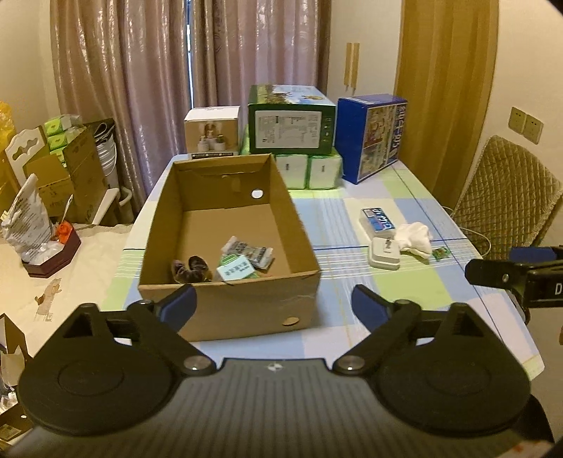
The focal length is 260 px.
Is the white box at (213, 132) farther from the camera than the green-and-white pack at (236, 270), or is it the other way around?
The white box.
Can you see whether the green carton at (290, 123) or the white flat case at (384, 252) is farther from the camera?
The green carton.
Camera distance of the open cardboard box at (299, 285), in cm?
29.4 centimetres.
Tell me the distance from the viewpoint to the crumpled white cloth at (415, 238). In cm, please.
46.7 centimetres.
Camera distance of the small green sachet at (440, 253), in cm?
48.9 centimetres.
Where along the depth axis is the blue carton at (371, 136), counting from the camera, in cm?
64.2 centimetres.
